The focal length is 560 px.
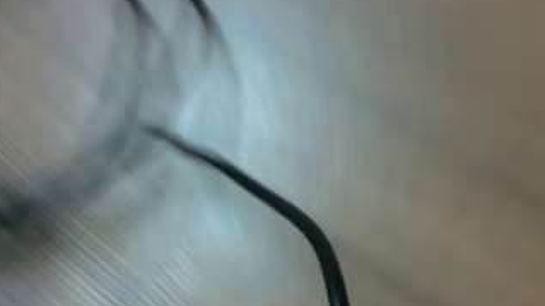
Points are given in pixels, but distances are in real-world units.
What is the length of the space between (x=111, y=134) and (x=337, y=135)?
84 mm

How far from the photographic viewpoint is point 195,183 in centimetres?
19.8

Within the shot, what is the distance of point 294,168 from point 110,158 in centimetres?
6.9

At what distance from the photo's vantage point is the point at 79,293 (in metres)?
0.196

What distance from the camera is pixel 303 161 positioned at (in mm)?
190

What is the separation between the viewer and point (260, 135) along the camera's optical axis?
0.197 meters

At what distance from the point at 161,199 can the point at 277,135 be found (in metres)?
0.046

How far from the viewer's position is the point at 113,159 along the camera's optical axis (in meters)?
0.209

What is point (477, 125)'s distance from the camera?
17.7cm

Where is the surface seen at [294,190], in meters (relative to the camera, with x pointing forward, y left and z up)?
(0.187, -0.008, -0.013)

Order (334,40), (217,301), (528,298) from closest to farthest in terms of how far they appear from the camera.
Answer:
(528,298)
(217,301)
(334,40)

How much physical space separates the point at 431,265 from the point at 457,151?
39 mm

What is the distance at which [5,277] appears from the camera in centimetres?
20.5

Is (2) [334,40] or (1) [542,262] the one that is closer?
(1) [542,262]

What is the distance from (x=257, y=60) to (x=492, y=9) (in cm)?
8.6

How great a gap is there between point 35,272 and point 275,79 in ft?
0.353

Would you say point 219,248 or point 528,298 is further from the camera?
point 219,248

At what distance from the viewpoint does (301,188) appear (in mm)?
187

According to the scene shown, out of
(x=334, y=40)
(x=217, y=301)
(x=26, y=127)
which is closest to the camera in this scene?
(x=217, y=301)

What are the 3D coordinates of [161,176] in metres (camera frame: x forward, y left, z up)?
(0.202, 0.038, -0.009)

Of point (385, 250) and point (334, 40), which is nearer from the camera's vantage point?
point (385, 250)

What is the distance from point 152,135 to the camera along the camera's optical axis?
0.208 metres

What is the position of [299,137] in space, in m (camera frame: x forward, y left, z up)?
(0.193, -0.010, 0.005)
